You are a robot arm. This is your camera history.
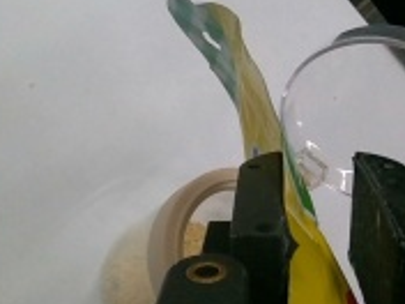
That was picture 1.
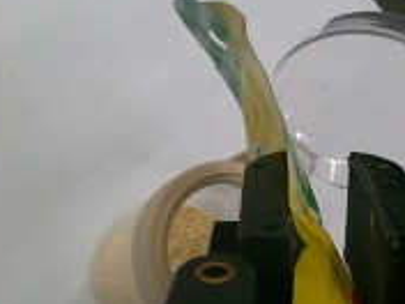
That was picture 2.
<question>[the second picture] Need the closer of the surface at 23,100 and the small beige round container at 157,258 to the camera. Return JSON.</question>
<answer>{"result": "small beige round container at 157,258"}</answer>
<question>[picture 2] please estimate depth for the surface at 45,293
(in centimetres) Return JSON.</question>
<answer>{"result_cm": 26.1}</answer>
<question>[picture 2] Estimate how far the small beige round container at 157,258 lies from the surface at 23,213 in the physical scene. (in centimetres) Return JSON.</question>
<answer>{"result_cm": 10.5}</answer>
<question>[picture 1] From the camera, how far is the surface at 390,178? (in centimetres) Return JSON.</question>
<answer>{"result_cm": 9.4}</answer>
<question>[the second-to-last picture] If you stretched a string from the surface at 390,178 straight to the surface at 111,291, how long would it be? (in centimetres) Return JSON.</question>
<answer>{"result_cm": 21.2}</answer>
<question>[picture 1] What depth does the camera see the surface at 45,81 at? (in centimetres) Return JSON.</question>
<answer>{"result_cm": 30.4}</answer>
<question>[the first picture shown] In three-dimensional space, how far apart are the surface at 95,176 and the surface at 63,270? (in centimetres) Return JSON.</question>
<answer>{"result_cm": 5.6}</answer>
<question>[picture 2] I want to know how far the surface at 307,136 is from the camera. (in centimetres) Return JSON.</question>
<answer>{"result_cm": 21.4}</answer>
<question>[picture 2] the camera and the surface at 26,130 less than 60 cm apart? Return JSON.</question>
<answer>{"result": true}</answer>
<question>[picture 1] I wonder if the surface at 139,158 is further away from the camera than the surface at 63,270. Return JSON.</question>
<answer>{"result": true}</answer>
